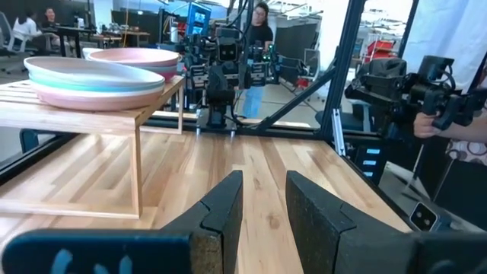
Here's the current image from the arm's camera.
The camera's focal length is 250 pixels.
[request] Estimate the left/right move needed to align the gripper with the peach plate at pixel (88, 101). [centimetres]
[reply] Left: 21.5 cm
[request] How much farther forward along the gripper's pointing direction is the peach plate at pixel (88, 101) than the fingertips? [centimetres]
[reply] Around 21.9 cm
